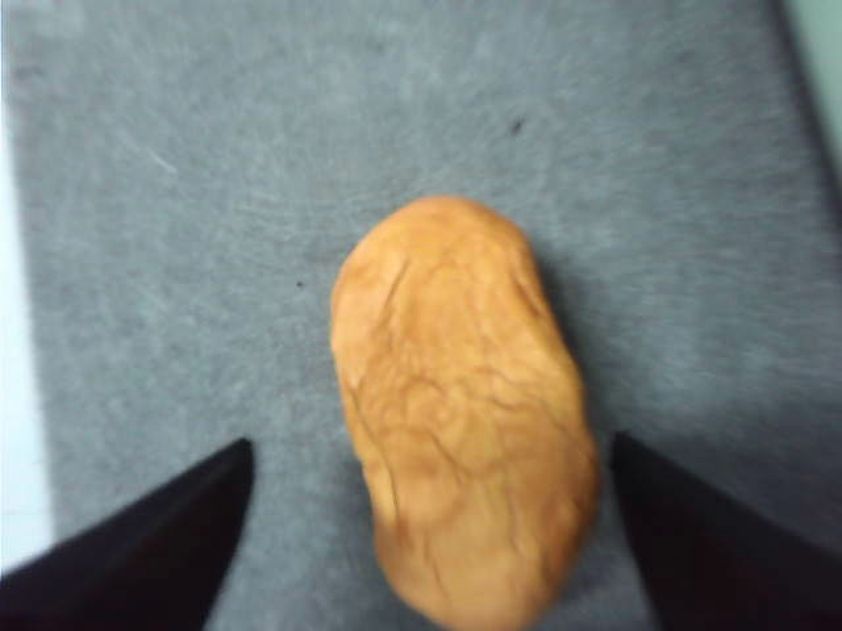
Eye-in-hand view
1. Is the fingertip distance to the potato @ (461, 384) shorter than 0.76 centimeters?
no
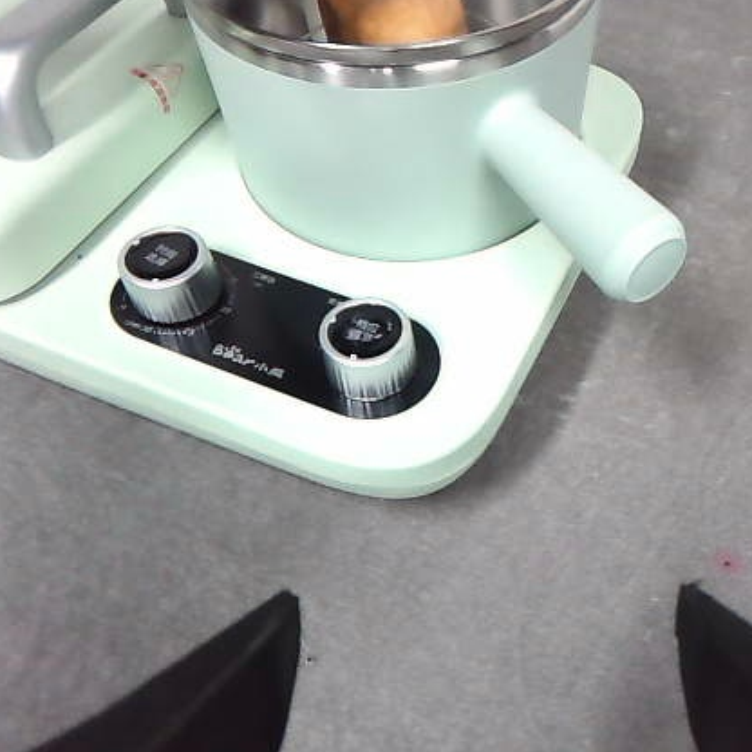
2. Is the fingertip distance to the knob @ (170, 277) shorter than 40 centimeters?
yes
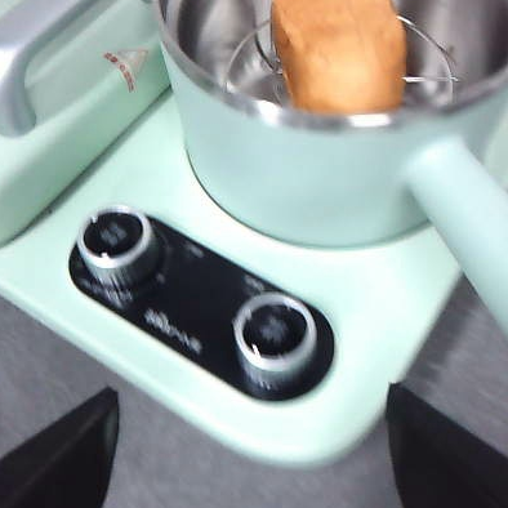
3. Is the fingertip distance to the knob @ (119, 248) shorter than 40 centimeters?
yes
